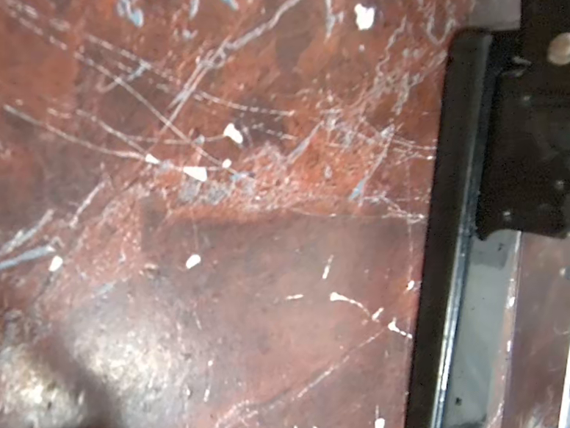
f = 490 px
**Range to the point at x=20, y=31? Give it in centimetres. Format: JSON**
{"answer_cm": 7.2}

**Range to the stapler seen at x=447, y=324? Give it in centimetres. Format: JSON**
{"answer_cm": 16.6}

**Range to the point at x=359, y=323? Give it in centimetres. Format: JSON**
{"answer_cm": 15.0}

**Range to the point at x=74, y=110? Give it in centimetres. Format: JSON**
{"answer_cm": 8.0}

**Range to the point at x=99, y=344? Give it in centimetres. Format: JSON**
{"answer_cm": 9.1}

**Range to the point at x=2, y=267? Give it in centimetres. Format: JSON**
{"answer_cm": 7.4}

